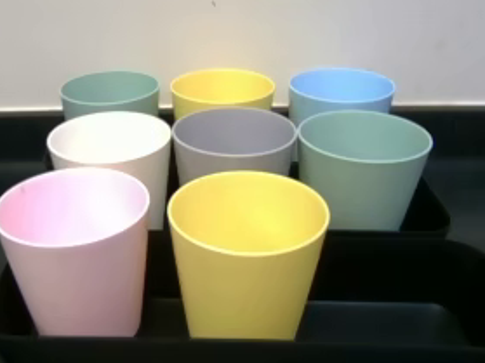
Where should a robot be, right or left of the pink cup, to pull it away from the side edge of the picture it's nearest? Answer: right
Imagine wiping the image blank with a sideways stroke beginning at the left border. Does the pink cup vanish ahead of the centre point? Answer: yes
